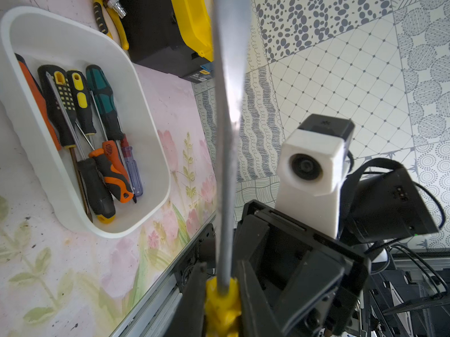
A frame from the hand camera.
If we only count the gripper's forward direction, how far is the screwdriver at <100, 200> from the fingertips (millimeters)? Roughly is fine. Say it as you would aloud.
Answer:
One hundred forty-nine millimetres
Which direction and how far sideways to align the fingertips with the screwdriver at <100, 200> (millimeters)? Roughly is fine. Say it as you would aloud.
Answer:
Left by one hundred sixty-three millimetres
